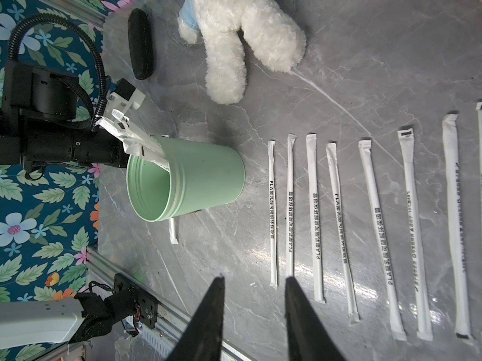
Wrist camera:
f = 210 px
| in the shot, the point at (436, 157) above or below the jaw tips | above |
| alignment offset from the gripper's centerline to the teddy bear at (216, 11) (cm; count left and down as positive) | (4.8, -14.4) |
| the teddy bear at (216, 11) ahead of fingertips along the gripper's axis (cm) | 29.9 |
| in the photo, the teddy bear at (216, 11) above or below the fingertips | above |
